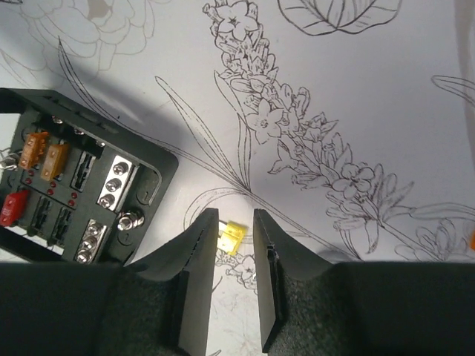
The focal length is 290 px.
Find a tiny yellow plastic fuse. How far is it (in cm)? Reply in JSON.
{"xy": [234, 237], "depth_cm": 18.1}
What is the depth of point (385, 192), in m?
0.17
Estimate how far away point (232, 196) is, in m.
0.18
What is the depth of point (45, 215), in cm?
16.1
